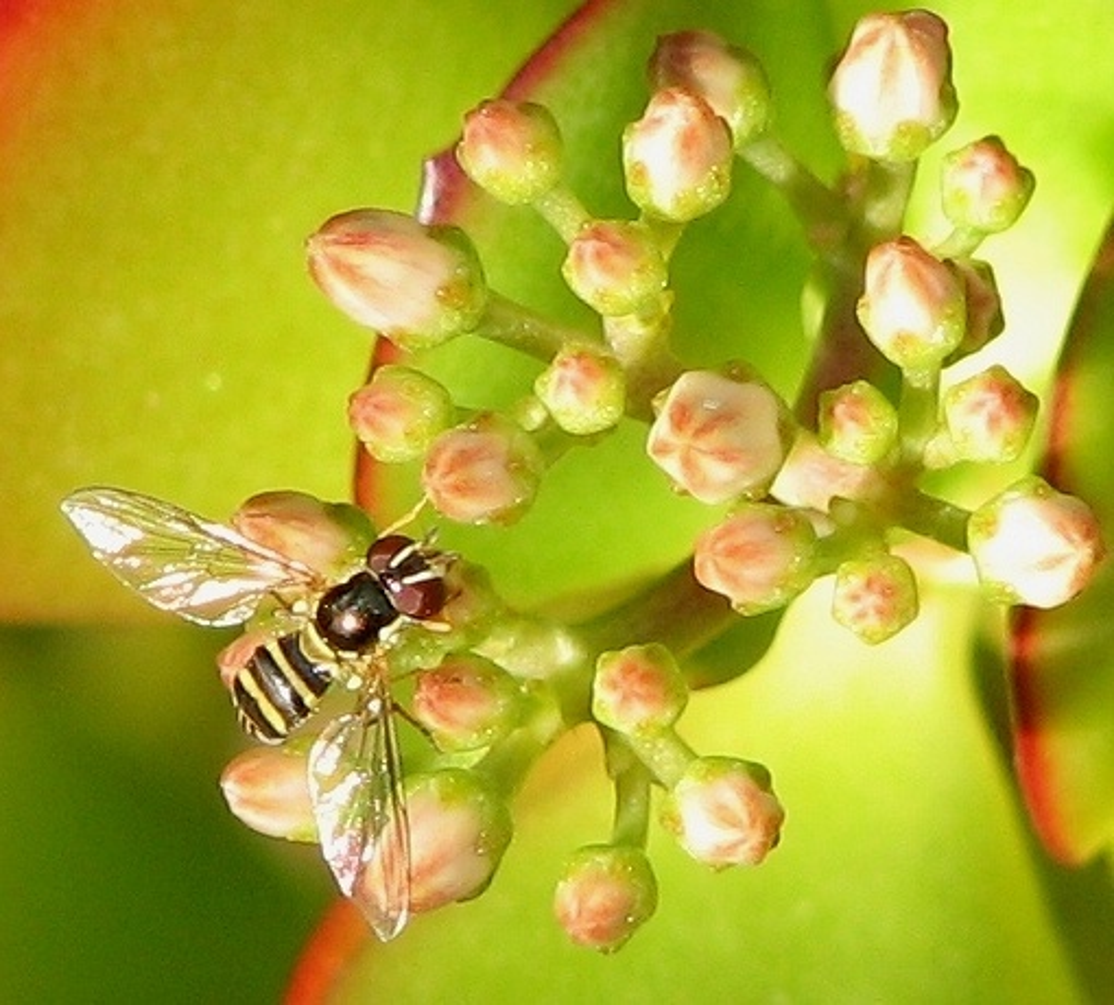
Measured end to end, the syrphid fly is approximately 0.012 m.
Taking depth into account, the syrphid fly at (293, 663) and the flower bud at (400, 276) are 0.010 m apart.
